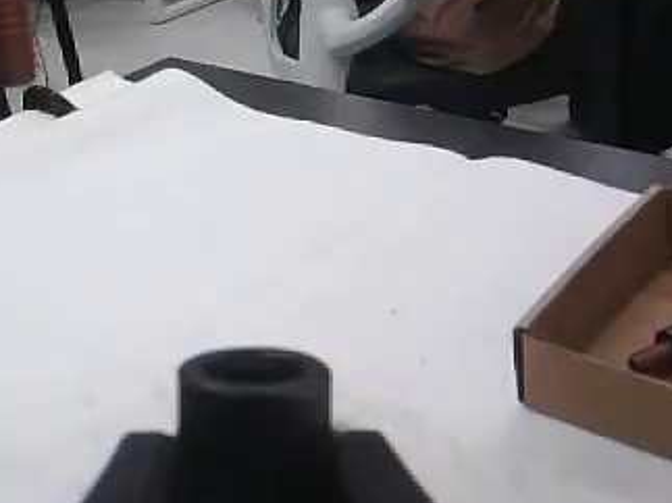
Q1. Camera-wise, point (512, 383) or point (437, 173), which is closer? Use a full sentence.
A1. Point (512, 383) and point (437, 173) differ in depth, and the closer of them is point (512, 383).

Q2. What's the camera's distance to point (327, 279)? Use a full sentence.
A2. Along the camera's viewing axis, point (327, 279) is 22.1 in out.

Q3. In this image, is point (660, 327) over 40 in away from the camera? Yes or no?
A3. no

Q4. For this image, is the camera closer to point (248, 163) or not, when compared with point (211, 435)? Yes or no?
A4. no

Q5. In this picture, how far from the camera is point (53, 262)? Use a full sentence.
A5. Seen from the camera, point (53, 262) lies at a depth of 23.9 in.

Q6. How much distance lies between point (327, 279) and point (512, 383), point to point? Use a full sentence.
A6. The 3D distance between point (327, 279) and point (512, 383) comes to 5.2 in.

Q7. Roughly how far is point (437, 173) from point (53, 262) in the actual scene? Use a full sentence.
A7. Point (437, 173) and point (53, 262) are 9.8 in apart.

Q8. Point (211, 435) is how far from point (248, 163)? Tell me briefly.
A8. Straight-line distance, point (248, 163) to point (211, 435): 23.8 in.

